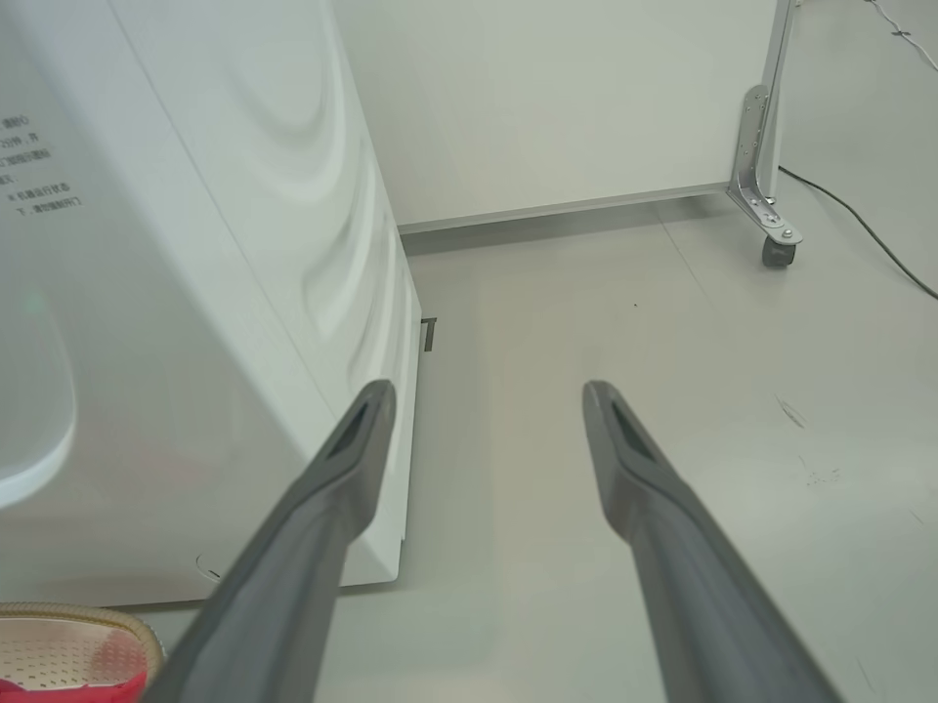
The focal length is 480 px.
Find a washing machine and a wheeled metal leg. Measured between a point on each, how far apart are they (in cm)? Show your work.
Washing machine: pixel (120, 227), depth: about 20.5 cm
Wheeled metal leg: pixel (746, 193), depth: about 85.1 cm
Offset in the image plane: about 70.4 cm
Depth offset = 85.1 - 20.5 = 64.6 cm
Total distance = sqrt(offset in the image plane^2 + depth offset^2) = sqrt(70.4^2 + 64.6^2) = 95.5 cm
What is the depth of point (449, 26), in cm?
68.7
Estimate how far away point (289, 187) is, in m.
0.353
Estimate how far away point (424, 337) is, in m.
0.818
